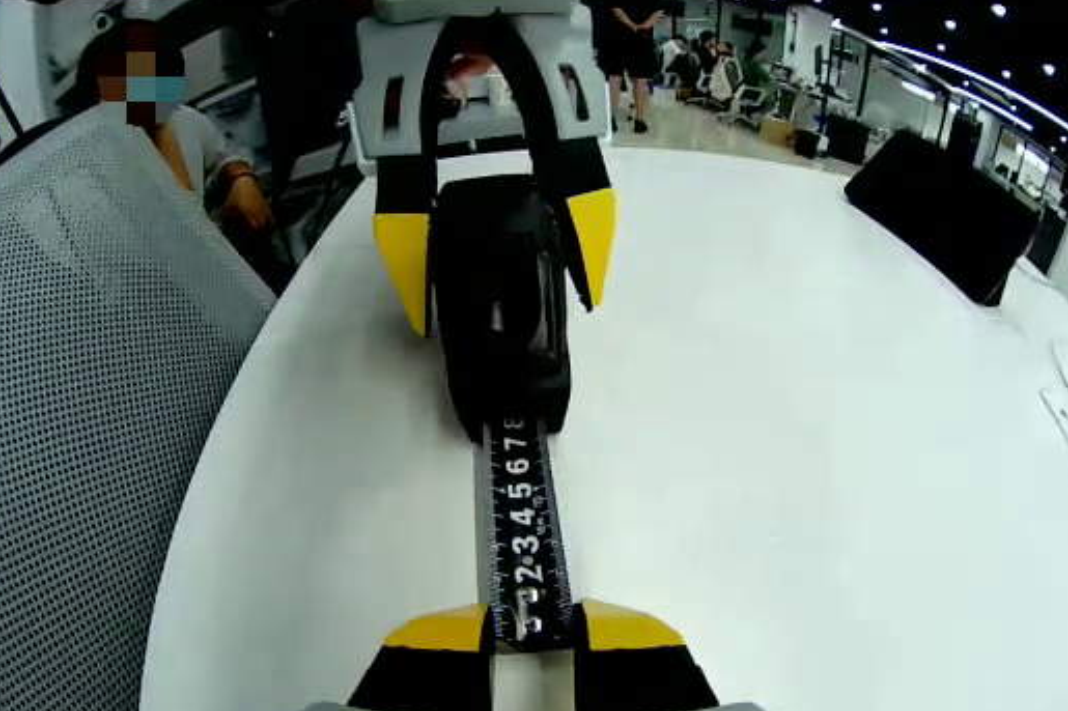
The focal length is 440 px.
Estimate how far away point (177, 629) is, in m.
0.113
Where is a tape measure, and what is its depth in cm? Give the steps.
Location: (525, 544)
Opposite edges: (489, 538), (559, 530)
Apparent span = √((559 - 489)² + (538 - 530)²) = 70 px
True span ≈ 2.2 cm
Distance = focal length · true span / apparent span = 440 · 2.2 / 70 = 13.8 cm
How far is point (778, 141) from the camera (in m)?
3.305
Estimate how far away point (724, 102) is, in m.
3.642
